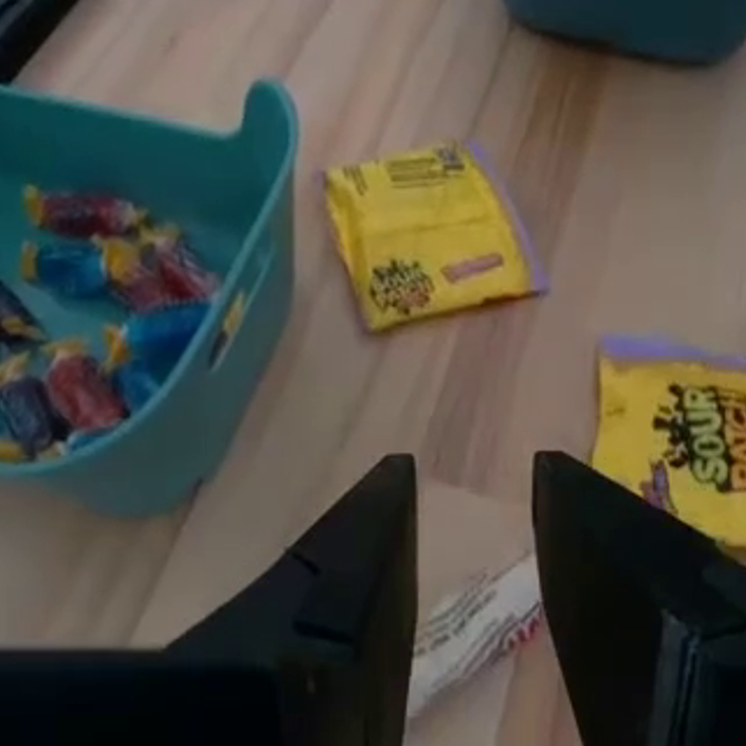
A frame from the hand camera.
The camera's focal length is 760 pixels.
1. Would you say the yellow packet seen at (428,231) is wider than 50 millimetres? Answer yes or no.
yes
